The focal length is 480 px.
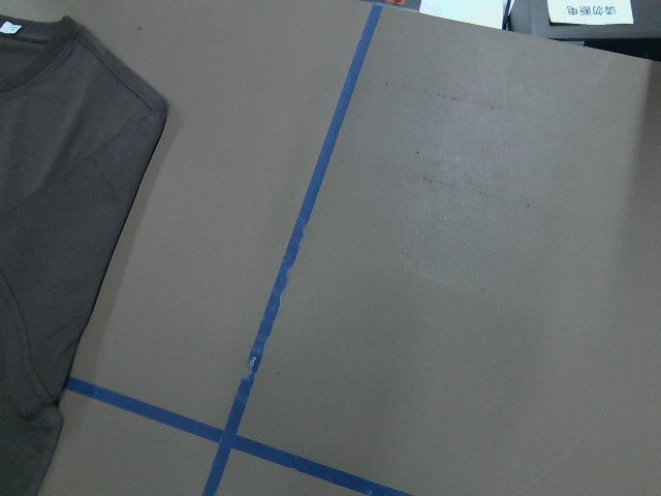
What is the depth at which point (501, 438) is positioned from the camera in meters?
0.349

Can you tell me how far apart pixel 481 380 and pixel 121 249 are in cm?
31.3

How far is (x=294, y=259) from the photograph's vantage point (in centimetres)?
39.4

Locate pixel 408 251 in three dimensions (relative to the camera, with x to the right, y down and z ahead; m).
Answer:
(0.062, 0.004, 0.389)

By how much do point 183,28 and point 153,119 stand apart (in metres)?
0.100

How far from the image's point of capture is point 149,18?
0.466 meters

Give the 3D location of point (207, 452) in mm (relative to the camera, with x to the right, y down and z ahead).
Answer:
(-94, 156, 362)

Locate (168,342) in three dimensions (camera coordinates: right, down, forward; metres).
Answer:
(-0.131, 0.077, 0.385)

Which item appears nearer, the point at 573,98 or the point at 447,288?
the point at 447,288

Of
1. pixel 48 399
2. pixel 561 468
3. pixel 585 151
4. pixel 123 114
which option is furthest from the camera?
pixel 123 114

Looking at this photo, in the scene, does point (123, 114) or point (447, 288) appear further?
point (123, 114)

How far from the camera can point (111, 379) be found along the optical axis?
38.1cm

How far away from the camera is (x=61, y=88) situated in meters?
0.454

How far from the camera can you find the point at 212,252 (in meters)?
0.402

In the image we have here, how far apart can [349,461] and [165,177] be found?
0.921 ft

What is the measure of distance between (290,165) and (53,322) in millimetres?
237

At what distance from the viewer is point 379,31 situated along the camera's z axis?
44.3 cm

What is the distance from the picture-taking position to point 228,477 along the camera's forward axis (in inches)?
14.01

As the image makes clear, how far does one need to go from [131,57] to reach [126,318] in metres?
0.250

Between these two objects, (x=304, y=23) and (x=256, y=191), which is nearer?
(x=256, y=191)

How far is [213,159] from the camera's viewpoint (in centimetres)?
42.3

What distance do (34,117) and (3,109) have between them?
34 millimetres

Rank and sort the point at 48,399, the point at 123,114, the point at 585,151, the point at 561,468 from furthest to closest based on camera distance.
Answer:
the point at 123,114 → the point at 585,151 → the point at 48,399 → the point at 561,468
